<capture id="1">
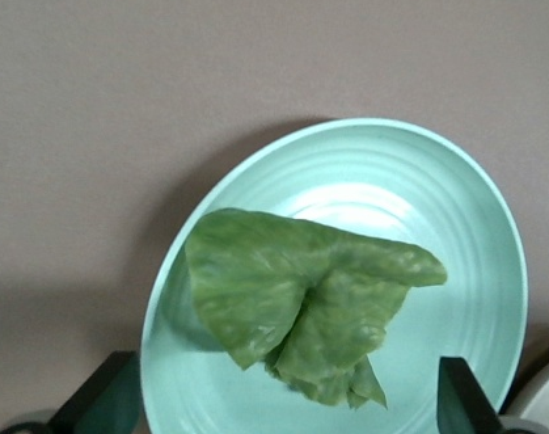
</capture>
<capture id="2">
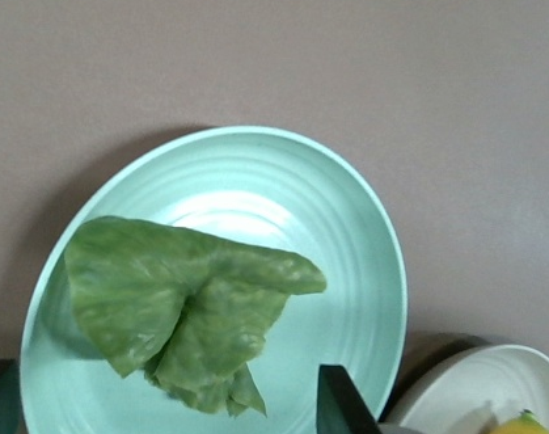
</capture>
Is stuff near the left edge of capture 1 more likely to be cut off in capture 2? yes
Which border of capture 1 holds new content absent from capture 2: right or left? left
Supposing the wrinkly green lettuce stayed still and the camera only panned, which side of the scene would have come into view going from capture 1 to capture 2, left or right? right
